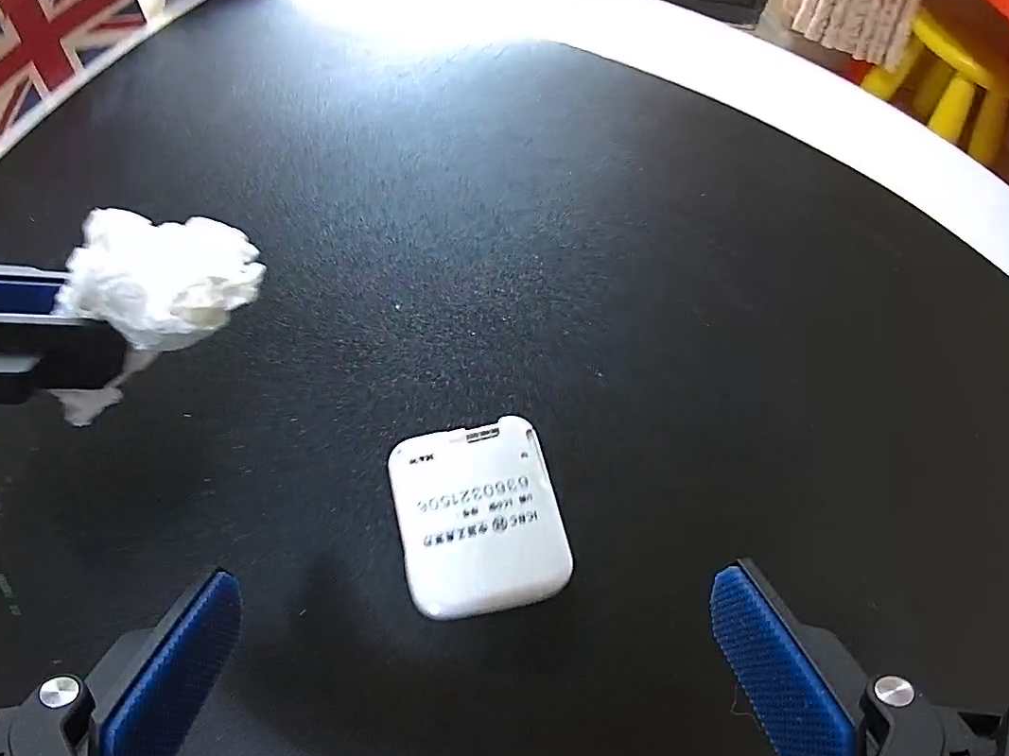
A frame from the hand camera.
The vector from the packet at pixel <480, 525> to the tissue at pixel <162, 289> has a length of 9 cm.
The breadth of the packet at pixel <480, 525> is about 4 cm.
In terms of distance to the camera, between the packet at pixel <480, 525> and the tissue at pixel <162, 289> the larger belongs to the packet.
